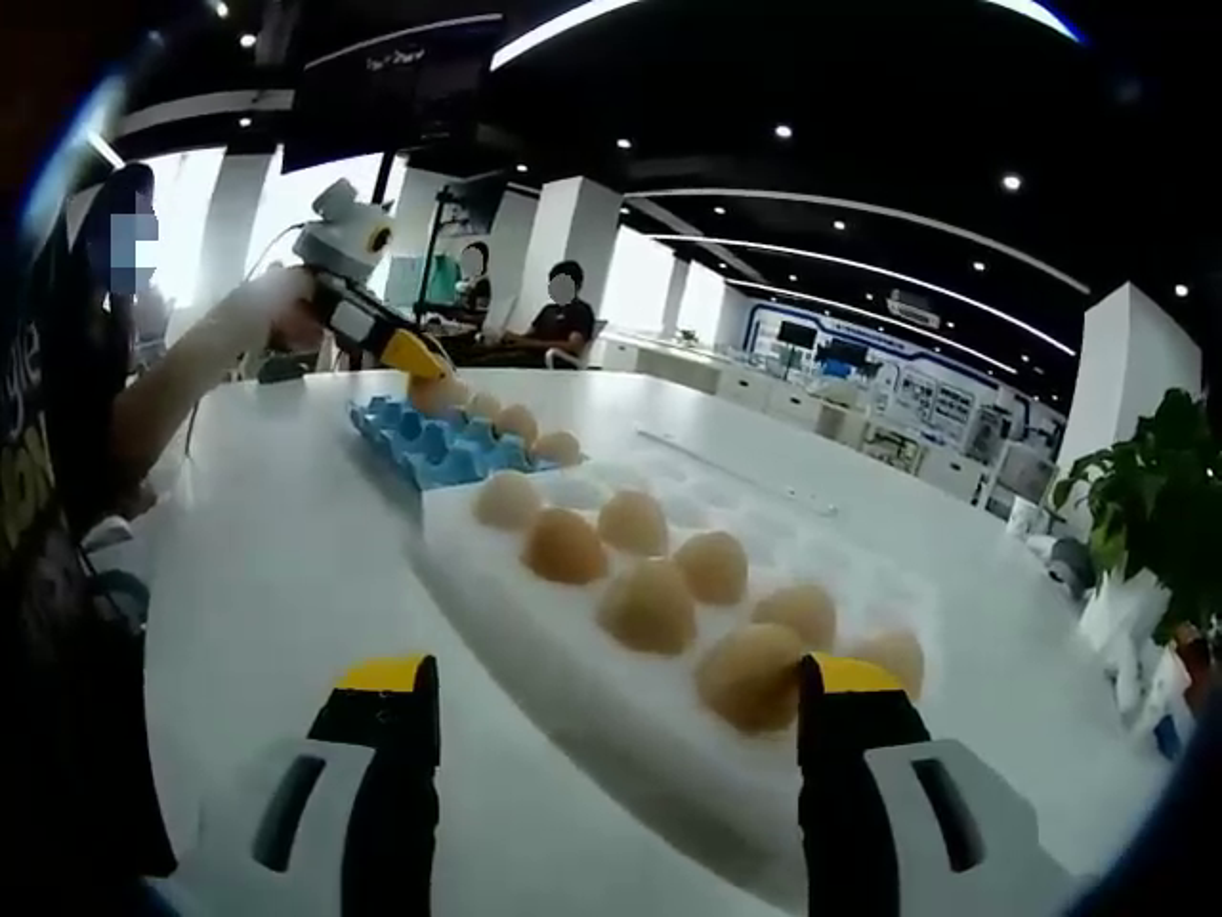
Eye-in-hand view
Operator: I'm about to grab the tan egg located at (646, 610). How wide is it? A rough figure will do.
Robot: Approximately 4 cm
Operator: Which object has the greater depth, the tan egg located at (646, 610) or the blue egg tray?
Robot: The blue egg tray
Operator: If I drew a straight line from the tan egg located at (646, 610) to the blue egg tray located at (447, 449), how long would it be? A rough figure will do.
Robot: Approximately 22 cm
